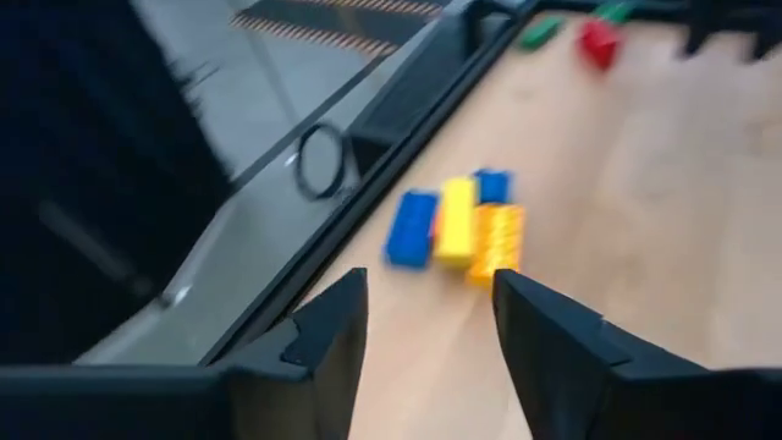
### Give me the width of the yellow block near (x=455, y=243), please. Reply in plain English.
About 2.5 centimeters.

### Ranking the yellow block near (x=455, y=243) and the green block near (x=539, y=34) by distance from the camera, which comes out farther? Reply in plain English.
the green block

